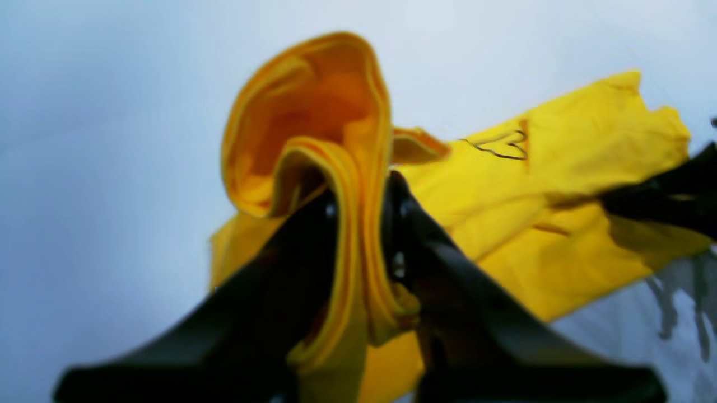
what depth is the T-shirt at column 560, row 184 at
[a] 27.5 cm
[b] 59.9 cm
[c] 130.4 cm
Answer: a
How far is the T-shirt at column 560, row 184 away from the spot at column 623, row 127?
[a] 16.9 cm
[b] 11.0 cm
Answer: b
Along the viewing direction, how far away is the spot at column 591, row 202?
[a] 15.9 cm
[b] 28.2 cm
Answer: b
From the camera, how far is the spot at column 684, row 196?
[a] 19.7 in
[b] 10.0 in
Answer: b
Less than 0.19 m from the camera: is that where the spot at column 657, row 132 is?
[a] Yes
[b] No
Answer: b
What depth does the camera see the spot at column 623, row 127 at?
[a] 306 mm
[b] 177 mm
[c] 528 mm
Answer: a
